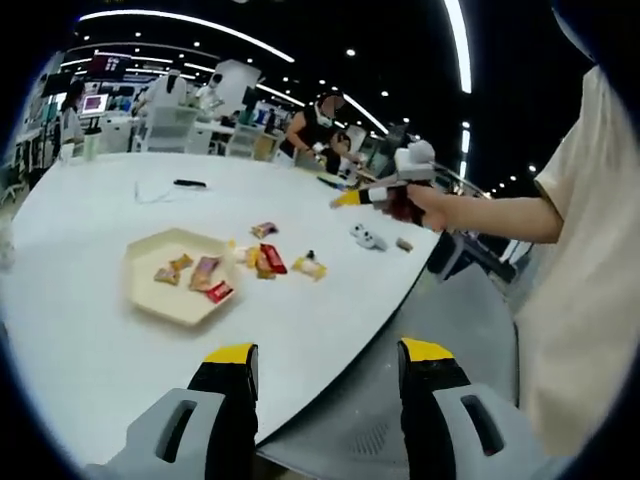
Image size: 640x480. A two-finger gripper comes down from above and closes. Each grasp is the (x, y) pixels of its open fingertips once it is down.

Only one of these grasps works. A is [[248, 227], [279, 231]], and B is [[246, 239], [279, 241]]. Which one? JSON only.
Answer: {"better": "A", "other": "misses"}

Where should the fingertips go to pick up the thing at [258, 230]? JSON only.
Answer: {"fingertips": [[254, 224], [275, 236]]}

